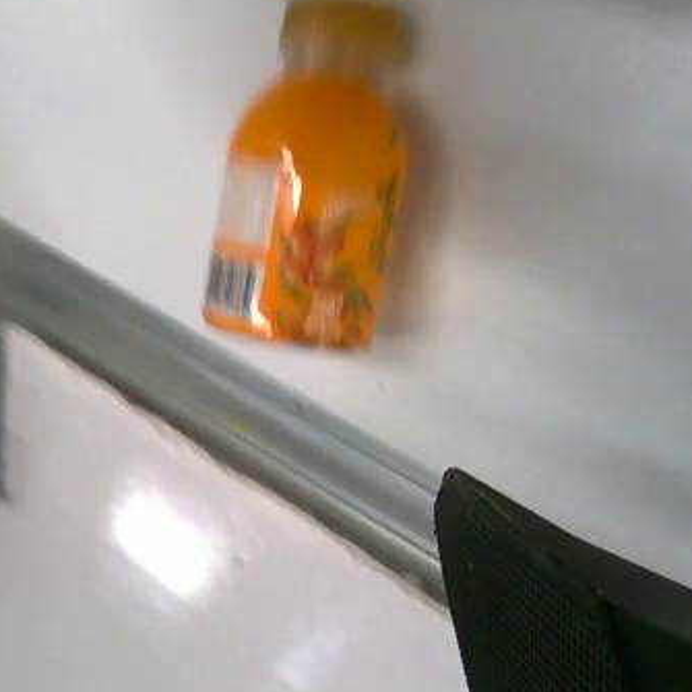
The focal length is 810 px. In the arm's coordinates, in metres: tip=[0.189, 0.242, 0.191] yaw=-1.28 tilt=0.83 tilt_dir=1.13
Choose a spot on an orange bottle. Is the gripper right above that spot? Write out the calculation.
Orange bottle: at (317, 164)
Spot straight below the gripper: (539, 298)
Error right in the picture ≈ -0.056 m
Error up in the picture ≈ 0.045 m
Picture right, in the arm's axes = (cos(yaw), sin(yaw)) = (cos(-1.28), sin(-1.28)) = (0.287, -0.958)
Picture up, in the arm's axes = (-sin(yaw), cos(yaw)) = (0.958, 0.287)
Move = error right · picture right + error up · picture up = -0.056 · (0.287, -0.958) + 0.045 · (0.958, 0.287) = (0.027, 0.067) m
Goal = tip + move = (0.189, 0.242) + (0.027, 0.067) = (0.216, 0.309) m
Length of the move = √(0.027² + 0.067²) = 0.072 m
Lined up (within 0.02 m)? 0.072 ≥ 0.02, so no
